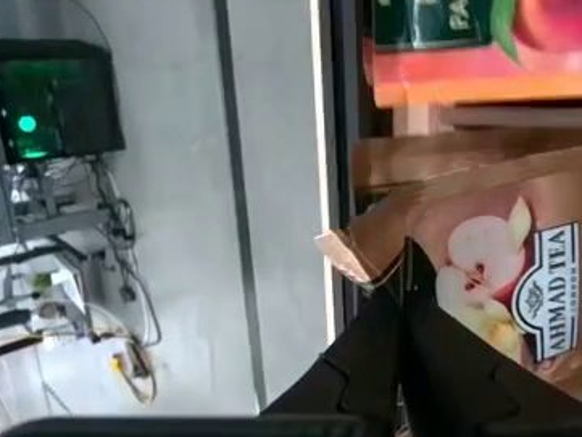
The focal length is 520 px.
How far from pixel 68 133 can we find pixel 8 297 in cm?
172.2

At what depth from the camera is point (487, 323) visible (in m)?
0.12

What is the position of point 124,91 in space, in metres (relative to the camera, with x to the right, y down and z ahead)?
(-0.705, -0.548, 2.355)

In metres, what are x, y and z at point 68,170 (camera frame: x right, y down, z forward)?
(-1.080, -0.236, 2.709)

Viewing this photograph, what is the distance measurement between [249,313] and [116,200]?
1079 mm

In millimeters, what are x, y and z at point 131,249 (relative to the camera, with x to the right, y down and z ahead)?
(-778, 153, 2693)

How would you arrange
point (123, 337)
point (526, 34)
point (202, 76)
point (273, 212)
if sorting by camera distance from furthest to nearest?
point (123, 337), point (202, 76), point (273, 212), point (526, 34)

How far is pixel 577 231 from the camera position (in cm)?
12.4

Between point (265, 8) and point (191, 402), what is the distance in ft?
6.10

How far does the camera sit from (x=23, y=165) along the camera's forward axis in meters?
2.47

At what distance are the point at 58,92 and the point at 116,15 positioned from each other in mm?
403

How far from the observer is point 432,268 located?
10.9cm

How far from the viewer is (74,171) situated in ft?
8.96

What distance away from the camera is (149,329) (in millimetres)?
2750

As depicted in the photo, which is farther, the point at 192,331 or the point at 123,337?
the point at 123,337

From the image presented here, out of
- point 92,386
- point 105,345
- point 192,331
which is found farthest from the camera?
point 92,386

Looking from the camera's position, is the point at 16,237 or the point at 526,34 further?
the point at 16,237

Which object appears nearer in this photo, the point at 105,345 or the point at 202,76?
the point at 202,76

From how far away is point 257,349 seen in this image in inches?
78.84

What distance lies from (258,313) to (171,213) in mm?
630

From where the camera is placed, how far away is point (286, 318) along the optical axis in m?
1.80

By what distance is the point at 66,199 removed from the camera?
9.519 feet

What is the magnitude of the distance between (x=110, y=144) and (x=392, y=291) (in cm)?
250.3
